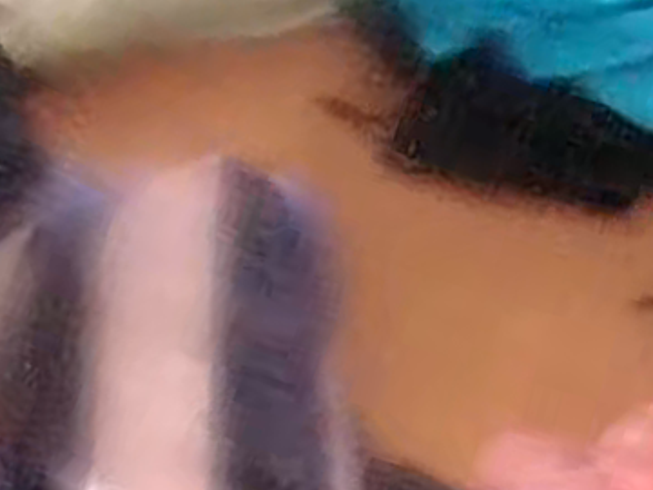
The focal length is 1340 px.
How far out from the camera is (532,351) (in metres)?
0.761

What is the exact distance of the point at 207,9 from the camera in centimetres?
86.0

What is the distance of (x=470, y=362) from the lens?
765mm

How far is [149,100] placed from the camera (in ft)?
2.806

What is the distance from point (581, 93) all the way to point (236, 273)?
0.235 m

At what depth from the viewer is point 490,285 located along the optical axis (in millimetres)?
780

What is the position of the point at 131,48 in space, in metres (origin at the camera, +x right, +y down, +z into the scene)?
(-0.118, -0.122, 0.869)

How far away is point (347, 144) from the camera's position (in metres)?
0.817

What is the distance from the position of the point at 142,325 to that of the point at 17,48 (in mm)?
262

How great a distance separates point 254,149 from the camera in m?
0.830

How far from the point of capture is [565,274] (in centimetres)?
77.7

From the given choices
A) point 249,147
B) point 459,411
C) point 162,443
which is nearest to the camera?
point 162,443

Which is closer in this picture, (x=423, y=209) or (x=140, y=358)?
(x=140, y=358)

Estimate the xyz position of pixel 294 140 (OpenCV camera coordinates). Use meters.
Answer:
(-0.018, -0.063, 0.824)

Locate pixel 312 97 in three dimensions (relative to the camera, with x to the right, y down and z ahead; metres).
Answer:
(-0.007, -0.089, 0.828)

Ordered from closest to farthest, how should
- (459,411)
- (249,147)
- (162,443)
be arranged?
(162,443) → (459,411) → (249,147)

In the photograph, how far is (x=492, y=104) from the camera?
0.795 m

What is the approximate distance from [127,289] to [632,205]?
0.948ft

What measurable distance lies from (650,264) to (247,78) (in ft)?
0.890

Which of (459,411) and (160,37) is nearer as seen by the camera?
(459,411)

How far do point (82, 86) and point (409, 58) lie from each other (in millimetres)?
208

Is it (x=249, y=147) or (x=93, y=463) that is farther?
(x=249, y=147)

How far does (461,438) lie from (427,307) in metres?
0.083
